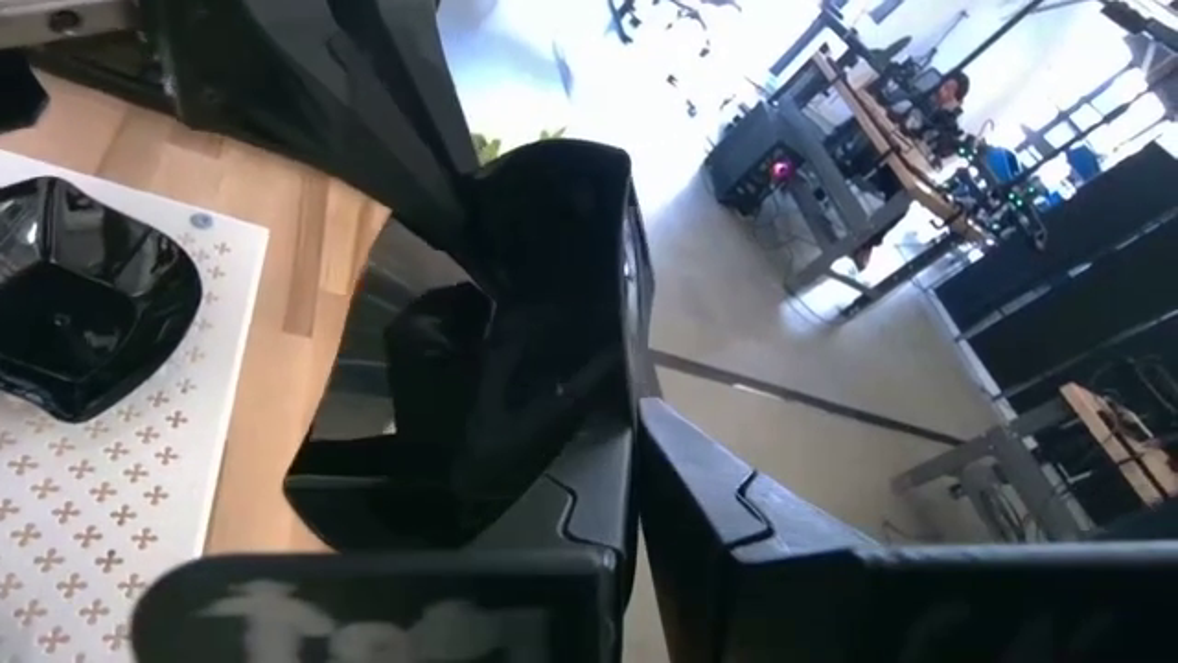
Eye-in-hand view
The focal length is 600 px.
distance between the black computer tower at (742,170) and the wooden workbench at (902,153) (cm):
83.8
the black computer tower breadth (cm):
53.7
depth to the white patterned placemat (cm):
20.8
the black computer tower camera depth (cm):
350.5
